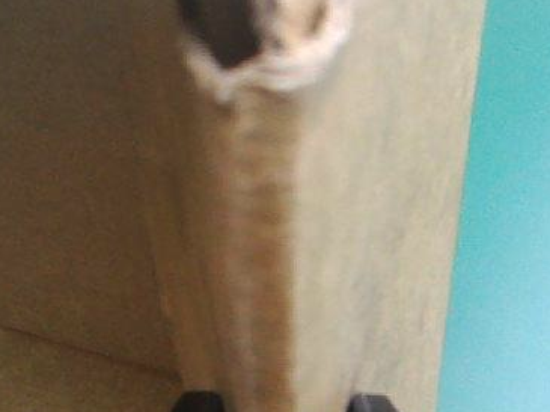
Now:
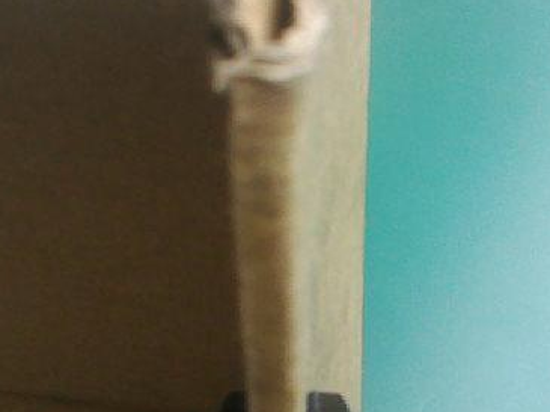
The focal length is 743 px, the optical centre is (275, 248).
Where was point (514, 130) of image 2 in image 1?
[548, 97]
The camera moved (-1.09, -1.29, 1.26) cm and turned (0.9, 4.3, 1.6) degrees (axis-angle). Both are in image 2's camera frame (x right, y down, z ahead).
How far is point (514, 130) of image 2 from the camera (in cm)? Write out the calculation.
Same point in image 1: (548, 97)
Lens distortion: small
Corrected for the turn = (548, 97) rotated by (-0.9, -4.3, -1.6) degrees = (482, 106)
Parallax in x = 482 − 514 = -32 px
Pixels from centre = 482 − 275 = 207 px
Depth = (focal length × move right − pixels from centre × move ahead) ÷ parallax = (743 × (-1.09) − 207 × 1.26) ÷ (-32) = (-809.87 − 260.82) ÷ (-32) = -1070.69 ÷ (-32) = 33.5 cm
